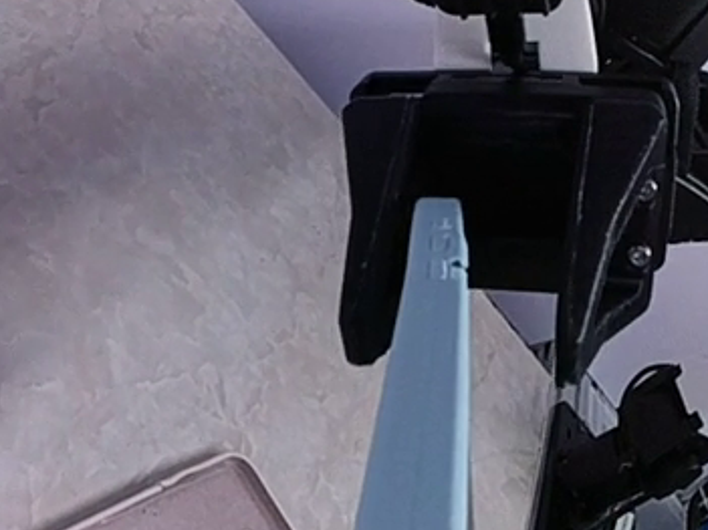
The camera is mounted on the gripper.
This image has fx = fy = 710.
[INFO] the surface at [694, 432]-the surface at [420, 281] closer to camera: The surface at [420, 281]
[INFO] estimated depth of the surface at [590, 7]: 8.5 inches
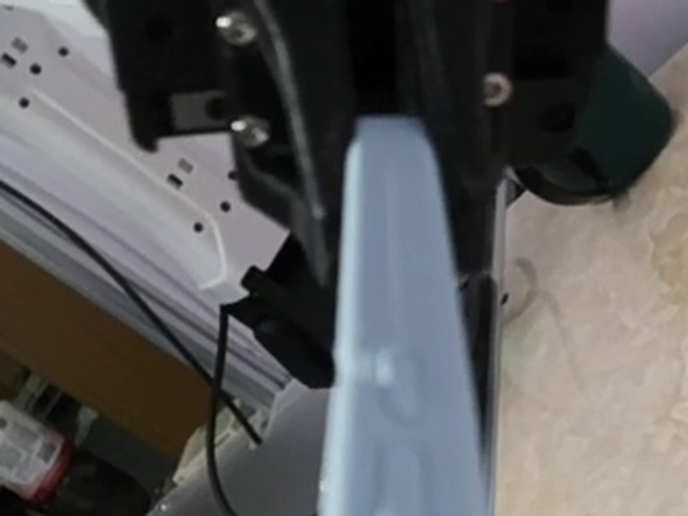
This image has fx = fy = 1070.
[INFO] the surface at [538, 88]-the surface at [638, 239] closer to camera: The surface at [538, 88]
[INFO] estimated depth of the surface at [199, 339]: 36.3 inches
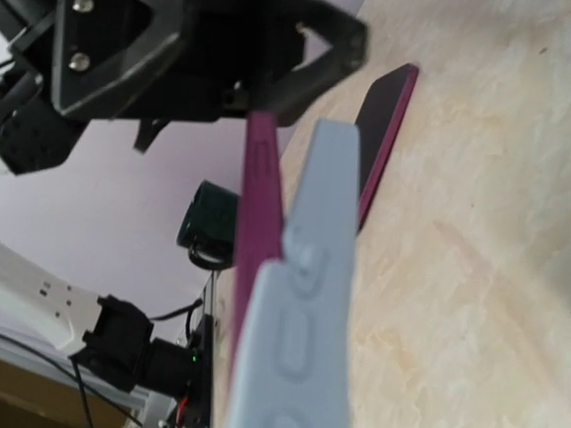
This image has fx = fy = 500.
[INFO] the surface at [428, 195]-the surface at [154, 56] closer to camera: The surface at [154, 56]
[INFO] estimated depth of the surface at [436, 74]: 13.3 inches
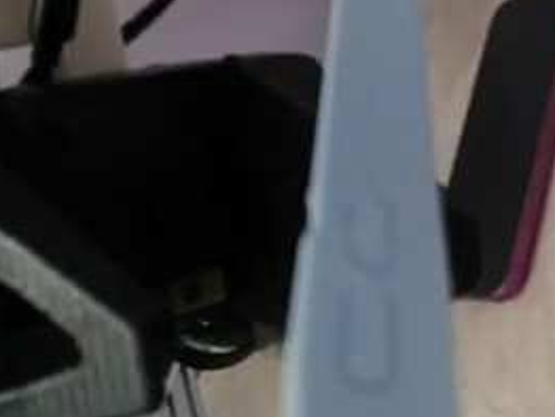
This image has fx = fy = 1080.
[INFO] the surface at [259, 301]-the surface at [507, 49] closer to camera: The surface at [259, 301]
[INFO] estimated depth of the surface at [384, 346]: 3.0 inches
